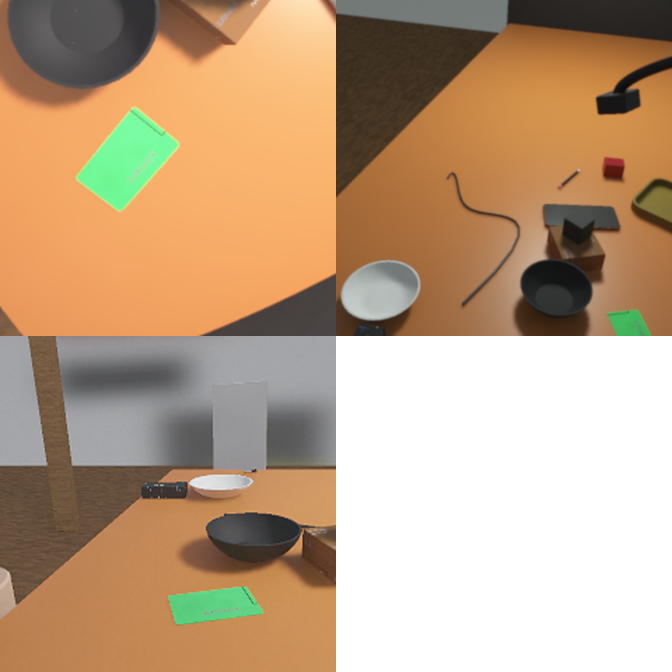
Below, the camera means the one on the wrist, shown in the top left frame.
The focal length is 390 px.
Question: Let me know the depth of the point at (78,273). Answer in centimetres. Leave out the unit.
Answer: 38.5

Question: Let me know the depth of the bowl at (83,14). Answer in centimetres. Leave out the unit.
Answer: 31.0

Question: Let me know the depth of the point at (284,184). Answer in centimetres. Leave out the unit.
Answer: 37.7

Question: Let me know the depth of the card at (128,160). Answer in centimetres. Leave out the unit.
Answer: 35.4

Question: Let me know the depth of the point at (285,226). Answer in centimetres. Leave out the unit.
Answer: 39.1

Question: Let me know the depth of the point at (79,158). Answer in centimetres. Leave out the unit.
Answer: 35.0

